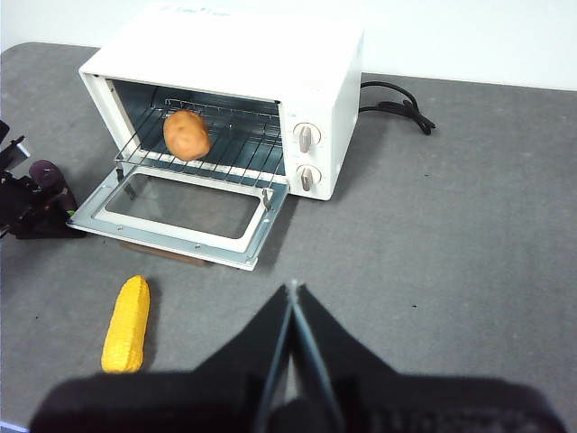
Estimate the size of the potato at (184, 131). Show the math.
True span ≈ 7.1 cm
Endpoints: (178, 111), (194, 159)
Span in pixels = √((194 - 178)² + (159 - 111)²) = 51 px
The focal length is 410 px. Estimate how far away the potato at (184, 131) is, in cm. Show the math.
Distance from the camera = focal length · true span / span in pixels = 410 · 7.1 / 51 = 57.1 cm
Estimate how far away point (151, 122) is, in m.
0.675
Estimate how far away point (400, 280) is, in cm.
56.6
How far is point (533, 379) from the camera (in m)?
0.477
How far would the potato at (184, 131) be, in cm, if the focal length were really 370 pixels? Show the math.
Distance from the camera = focal length · true span / span in pixels = 370 · 7.1 / 51 = 51.5 cm
